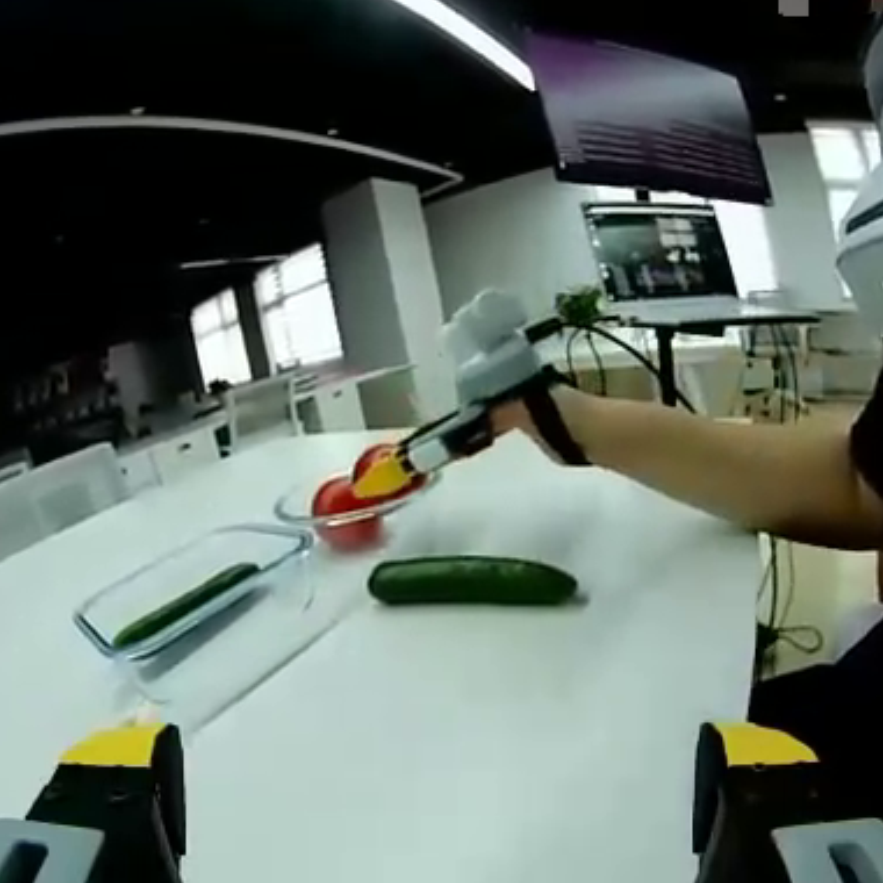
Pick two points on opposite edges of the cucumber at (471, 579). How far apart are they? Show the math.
Actual span ≈ 15.2 cm
Opposite edges: (370, 578), (575, 582)
Apparent span = sqrt((575 - 370)^2 + (582 - 578)^2) = 205 px
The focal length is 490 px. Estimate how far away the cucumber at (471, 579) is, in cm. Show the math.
Distance = focal length * actual span / apparent span = 490 * 15.2 / 205 = 36.3 cm
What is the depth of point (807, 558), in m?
1.461
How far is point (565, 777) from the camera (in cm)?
18.9
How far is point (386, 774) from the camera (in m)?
0.212
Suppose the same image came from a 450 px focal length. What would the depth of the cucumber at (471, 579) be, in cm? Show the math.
Distance = focal length * actual span / apparent span = 450 * 15.2 / 205 = 33.4 cm
